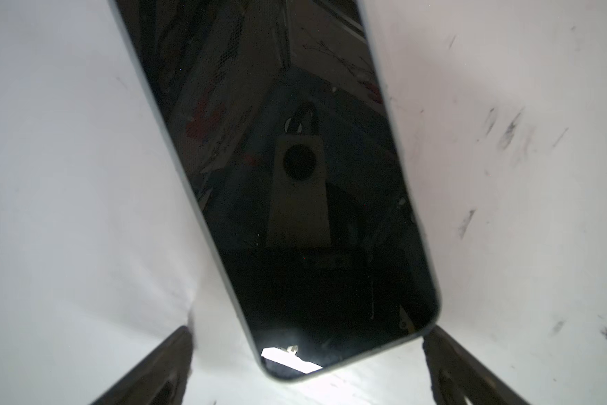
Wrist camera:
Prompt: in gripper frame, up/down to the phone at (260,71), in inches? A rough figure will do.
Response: up 4

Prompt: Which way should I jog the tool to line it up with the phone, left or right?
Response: left

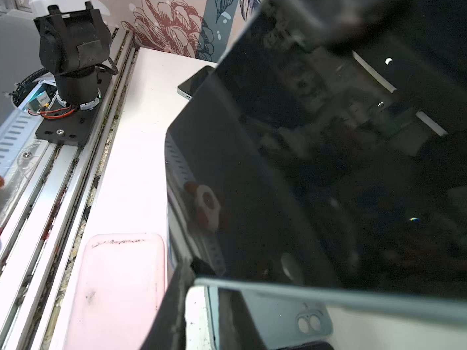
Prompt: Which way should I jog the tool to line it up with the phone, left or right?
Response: left

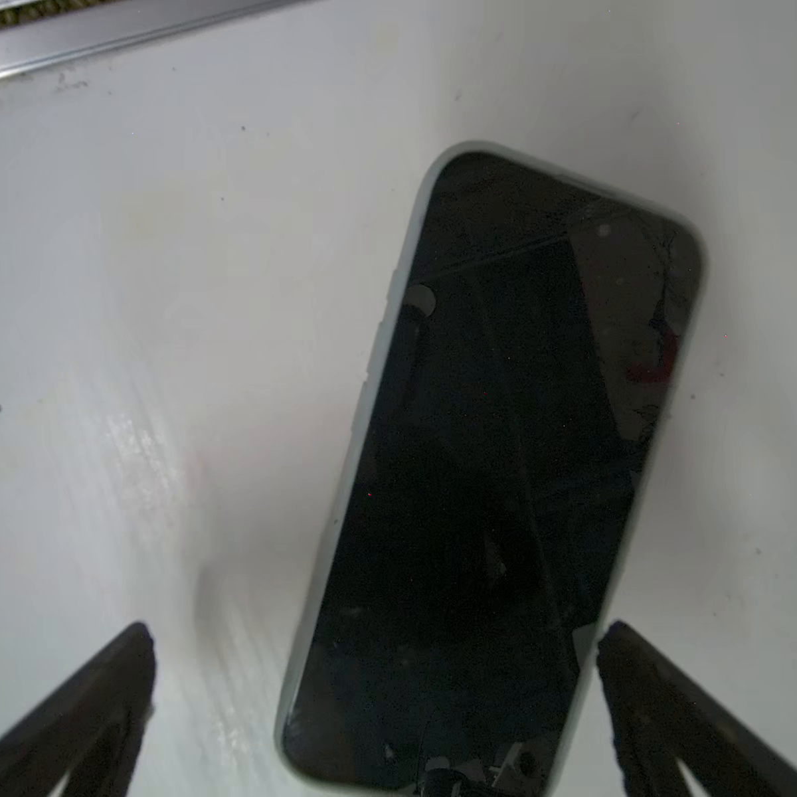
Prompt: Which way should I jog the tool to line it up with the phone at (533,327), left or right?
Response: right

